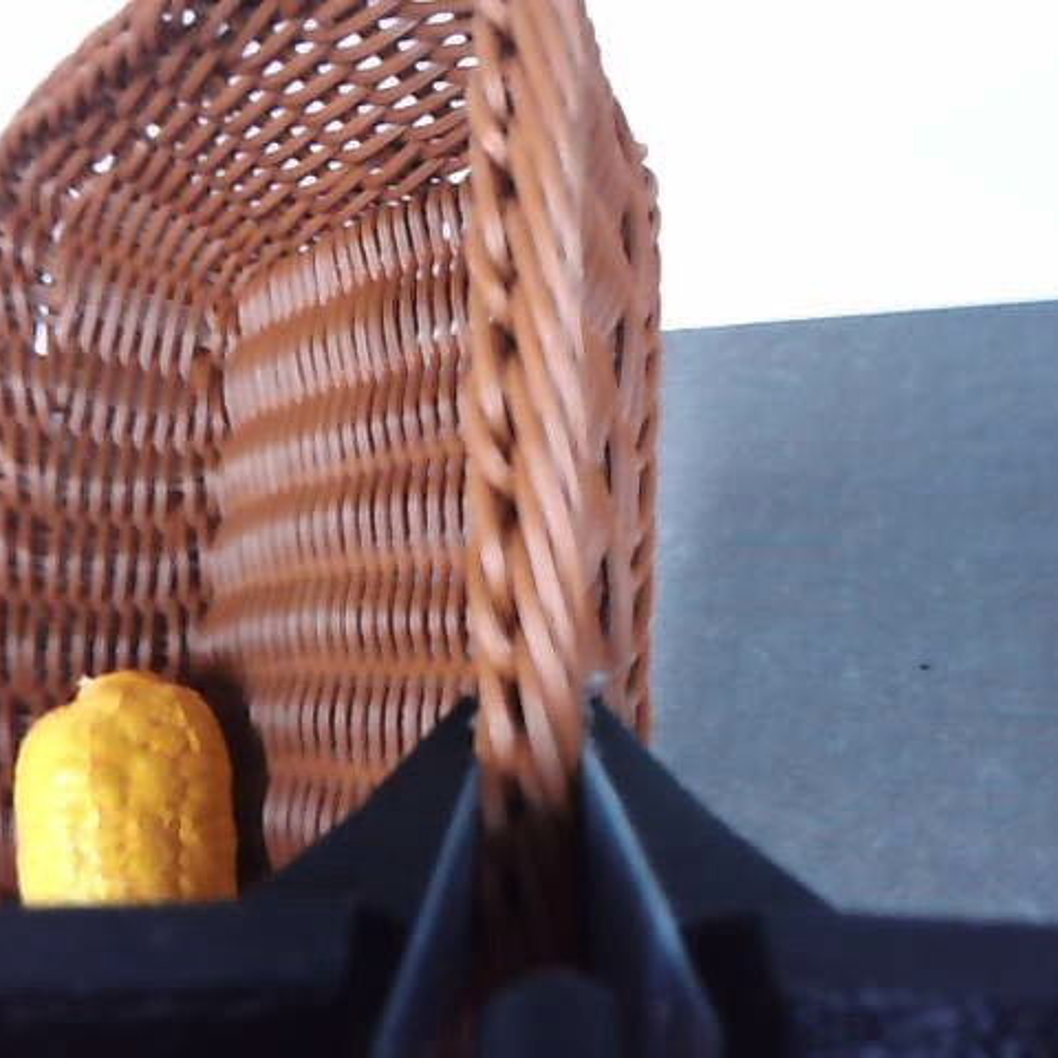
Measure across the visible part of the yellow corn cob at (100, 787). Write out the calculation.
Actual size ≈ 4.3 cm
Opposite edges: (14, 787), (232, 787)
Size in pixels = 232 - 14 = 218 px
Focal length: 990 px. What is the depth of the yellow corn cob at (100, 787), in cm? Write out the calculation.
Depth = focal length * actual size / size in pixels = 990 * 4.3 / 218 = 19.5 cm
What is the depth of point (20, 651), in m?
0.231
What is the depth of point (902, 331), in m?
0.692
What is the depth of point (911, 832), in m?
0.494
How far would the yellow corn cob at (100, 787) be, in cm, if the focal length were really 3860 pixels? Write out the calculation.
Depth = focal length * actual size / size in pixels = 3860 * 4.3 / 218 = 76.1 cm
